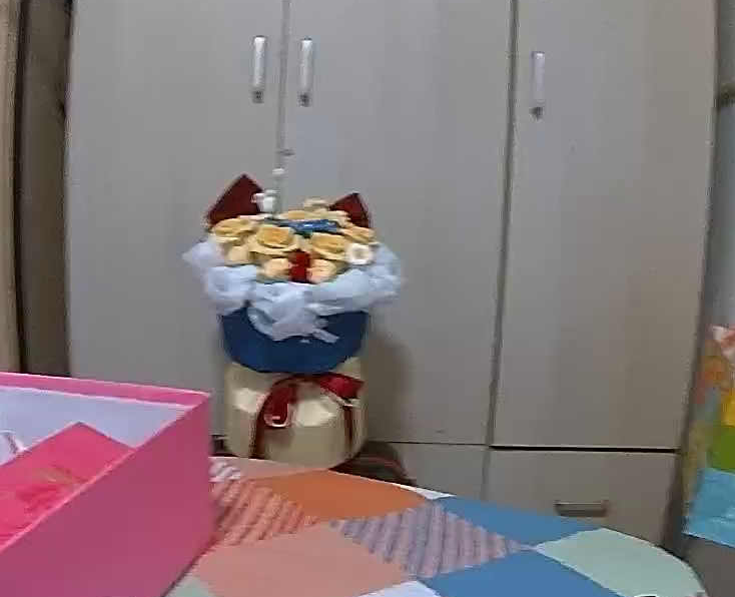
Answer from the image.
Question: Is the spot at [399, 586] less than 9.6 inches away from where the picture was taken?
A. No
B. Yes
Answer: A.

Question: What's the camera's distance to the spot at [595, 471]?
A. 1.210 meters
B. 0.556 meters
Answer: A.

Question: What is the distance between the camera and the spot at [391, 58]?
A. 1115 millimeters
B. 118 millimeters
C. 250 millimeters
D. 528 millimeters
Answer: A.

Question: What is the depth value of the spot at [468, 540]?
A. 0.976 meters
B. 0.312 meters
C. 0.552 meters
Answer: C.

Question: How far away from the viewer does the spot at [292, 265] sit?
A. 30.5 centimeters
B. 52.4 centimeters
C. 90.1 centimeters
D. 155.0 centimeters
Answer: C.

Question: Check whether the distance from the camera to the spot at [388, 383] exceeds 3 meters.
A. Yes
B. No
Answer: B.

